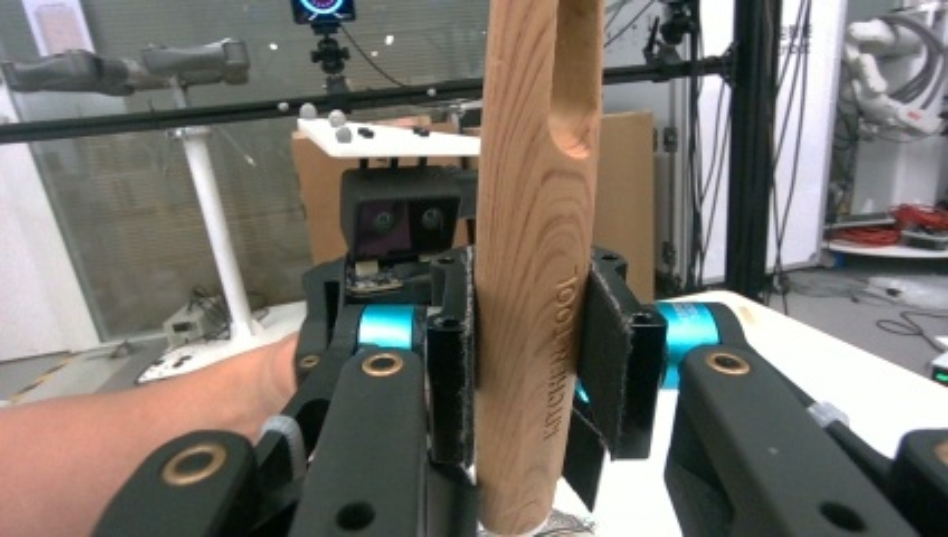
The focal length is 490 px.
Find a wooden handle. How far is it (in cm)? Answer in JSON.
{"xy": [544, 45], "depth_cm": 7.6}
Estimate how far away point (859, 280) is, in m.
2.362
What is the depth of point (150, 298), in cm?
230.8
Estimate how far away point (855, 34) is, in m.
2.314
